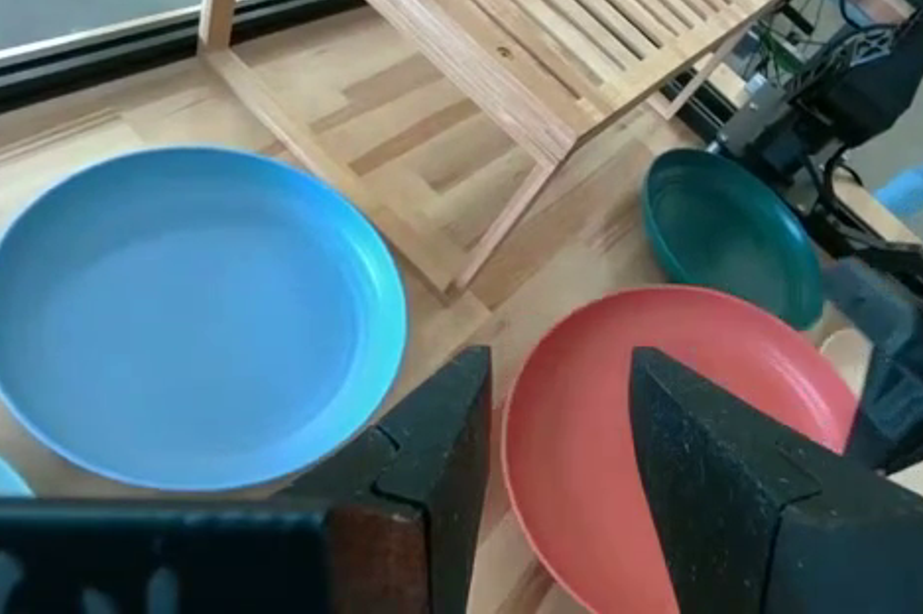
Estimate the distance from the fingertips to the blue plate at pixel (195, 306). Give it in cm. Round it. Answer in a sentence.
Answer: The Euclidean distance from the gripper fingertips to the blue plate at pixel (195, 306) is 30 cm.
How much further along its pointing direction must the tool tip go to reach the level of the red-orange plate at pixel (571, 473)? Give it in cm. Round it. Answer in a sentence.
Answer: The axial distance from the jaws to the red-orange plate at pixel (571, 473) is 22 cm.
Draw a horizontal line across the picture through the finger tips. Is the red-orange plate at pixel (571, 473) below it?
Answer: Yes.
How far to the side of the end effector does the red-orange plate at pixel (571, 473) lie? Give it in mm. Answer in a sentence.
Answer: The lateral shift required before the jaws line up with the red-orange plate at pixel (571, 473) is 24 mm right.
